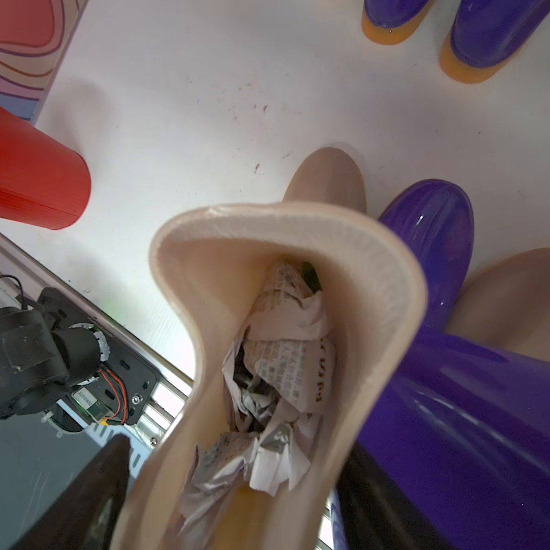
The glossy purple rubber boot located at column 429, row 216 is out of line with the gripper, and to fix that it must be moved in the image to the left.
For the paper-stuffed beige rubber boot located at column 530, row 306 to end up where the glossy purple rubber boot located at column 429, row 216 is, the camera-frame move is 0.065 m to the left, 0.068 m up and 0.020 m forward.
